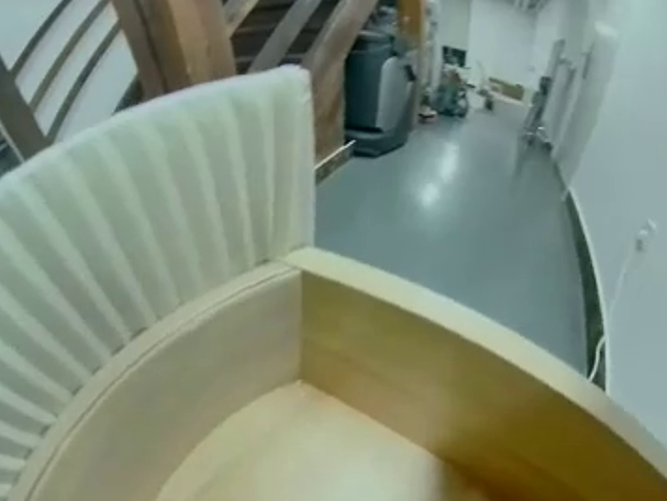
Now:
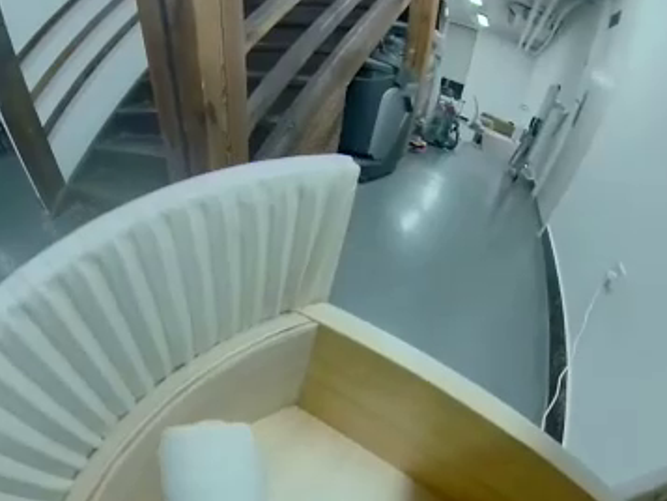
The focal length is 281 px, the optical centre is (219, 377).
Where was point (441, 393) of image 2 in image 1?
[462, 341]
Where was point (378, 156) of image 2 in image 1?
[386, 128]
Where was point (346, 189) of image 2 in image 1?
[296, 100]
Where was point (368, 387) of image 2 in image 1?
[373, 346]
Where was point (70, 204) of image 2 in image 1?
hidden
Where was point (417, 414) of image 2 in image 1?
[436, 373]
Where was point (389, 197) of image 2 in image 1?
[404, 170]
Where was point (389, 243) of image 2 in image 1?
[408, 217]
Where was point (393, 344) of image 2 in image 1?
[394, 285]
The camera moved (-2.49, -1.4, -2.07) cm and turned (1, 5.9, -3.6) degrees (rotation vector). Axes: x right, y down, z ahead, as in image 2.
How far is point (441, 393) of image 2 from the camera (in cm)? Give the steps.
Same point in image 1: (462, 341)
Lens distortion: too large to triangulate
Estimated depth ≈ 11.4 cm
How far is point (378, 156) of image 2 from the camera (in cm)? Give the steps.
Same point in image 1: (386, 128)
Lens distortion: too large to triangulate
Estimated depth ≈ 125.5 cm
